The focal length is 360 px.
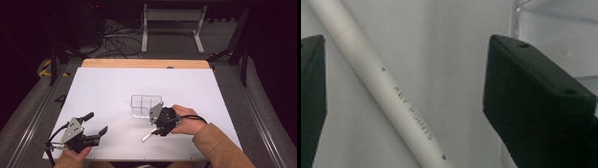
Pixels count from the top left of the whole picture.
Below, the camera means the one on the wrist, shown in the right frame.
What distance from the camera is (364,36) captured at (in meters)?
0.161

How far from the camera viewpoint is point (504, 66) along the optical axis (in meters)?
0.098

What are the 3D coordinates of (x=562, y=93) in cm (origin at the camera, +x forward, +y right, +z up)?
(8.0, 2.2, -0.1)

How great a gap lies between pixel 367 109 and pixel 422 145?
0.030 m

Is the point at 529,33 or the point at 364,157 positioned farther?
the point at 529,33

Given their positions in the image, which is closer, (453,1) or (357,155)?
(357,155)

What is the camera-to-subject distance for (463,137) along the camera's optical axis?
0.184m

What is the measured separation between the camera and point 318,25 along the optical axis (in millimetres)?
160

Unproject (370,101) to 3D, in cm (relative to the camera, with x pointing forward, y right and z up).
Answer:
(16.8, -3.7, -0.8)

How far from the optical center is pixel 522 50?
98 millimetres

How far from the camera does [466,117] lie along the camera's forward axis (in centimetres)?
18.5

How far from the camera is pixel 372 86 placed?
16.1 cm

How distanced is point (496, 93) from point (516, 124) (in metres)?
0.012

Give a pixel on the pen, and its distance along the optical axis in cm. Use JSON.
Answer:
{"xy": [382, 81], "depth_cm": 16.0}

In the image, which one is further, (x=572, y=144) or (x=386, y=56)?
(x=386, y=56)

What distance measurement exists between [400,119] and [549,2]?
10.5 cm

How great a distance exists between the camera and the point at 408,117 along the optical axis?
6.43 inches

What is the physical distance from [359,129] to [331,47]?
0.041 m
